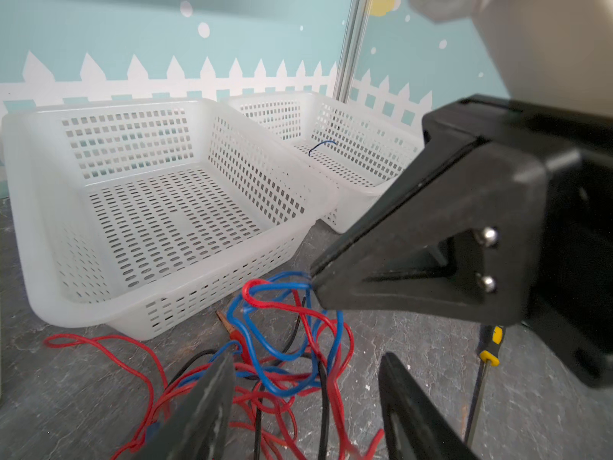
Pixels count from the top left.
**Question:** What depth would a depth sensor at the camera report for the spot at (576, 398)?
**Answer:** 11.0 inches.

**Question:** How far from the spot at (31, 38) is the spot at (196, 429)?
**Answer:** 19.4 inches.

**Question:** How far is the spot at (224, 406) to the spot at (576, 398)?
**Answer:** 15.1 inches.

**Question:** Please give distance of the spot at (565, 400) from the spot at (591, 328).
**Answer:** 11.8 inches.

